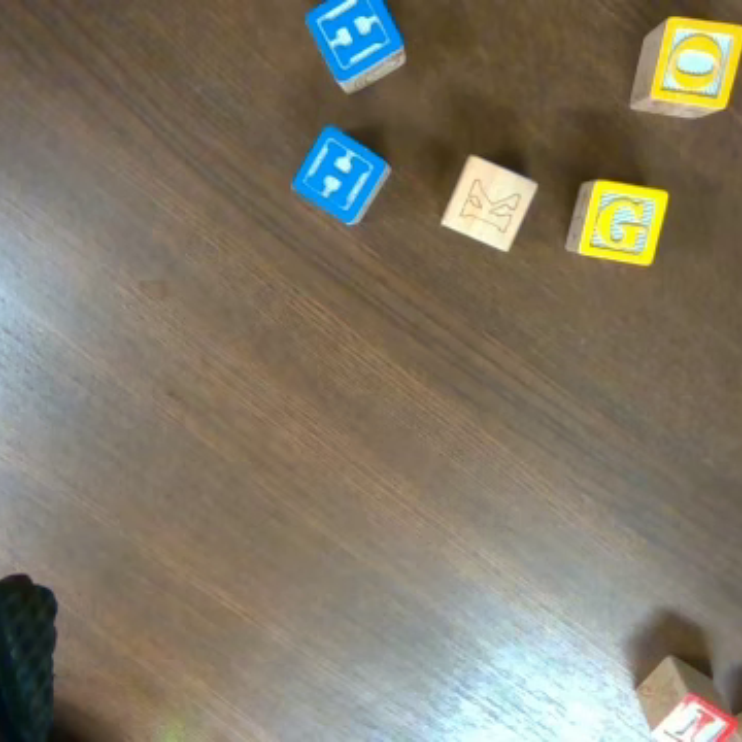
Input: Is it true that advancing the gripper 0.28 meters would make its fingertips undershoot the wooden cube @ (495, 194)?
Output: No.
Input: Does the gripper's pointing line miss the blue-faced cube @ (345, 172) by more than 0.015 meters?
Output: Yes.
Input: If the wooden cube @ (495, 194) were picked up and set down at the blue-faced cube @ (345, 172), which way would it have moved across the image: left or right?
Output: left
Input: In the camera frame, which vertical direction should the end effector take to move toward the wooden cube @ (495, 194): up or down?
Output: up
